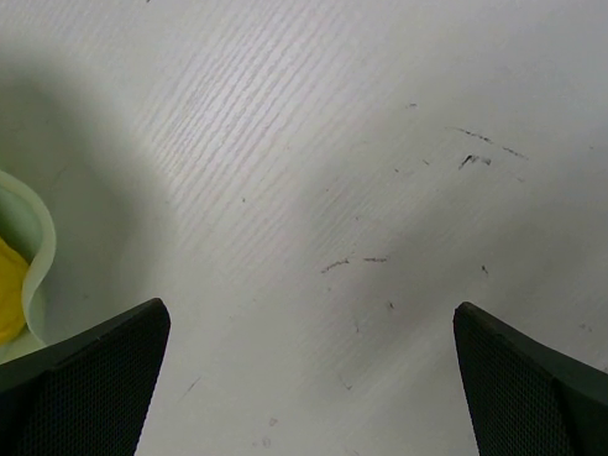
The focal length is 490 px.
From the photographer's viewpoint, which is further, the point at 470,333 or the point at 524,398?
the point at 470,333

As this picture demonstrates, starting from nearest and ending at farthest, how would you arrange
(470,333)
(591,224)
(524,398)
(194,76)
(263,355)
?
(524,398)
(470,333)
(591,224)
(194,76)
(263,355)

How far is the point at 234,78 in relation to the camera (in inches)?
9.59

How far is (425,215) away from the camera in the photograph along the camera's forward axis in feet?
0.78

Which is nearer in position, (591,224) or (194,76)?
(591,224)

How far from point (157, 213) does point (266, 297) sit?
0.241 ft

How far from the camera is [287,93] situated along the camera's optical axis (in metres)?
0.24

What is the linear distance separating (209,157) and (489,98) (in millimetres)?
140

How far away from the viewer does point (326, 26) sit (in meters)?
0.23

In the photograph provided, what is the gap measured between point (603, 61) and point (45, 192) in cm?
28.8

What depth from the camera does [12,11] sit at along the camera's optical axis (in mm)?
257

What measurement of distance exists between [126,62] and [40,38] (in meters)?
0.05

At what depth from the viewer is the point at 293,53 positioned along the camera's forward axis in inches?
9.30

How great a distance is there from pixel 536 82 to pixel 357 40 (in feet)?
0.28

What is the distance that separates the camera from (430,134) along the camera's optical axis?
0.23m

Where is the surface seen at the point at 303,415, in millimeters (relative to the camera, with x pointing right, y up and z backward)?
(0, -108, -272)

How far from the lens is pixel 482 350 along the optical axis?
0.12 meters

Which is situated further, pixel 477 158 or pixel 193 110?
pixel 193 110

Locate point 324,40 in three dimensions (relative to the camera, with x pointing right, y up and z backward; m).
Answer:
(0.010, 0.088, -0.232)

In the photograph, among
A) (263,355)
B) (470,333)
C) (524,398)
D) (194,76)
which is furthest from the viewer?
(263,355)

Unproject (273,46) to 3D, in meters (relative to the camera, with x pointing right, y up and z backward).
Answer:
(-0.014, 0.086, -0.237)

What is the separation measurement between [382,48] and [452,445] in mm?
212

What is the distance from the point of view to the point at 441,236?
0.24 m
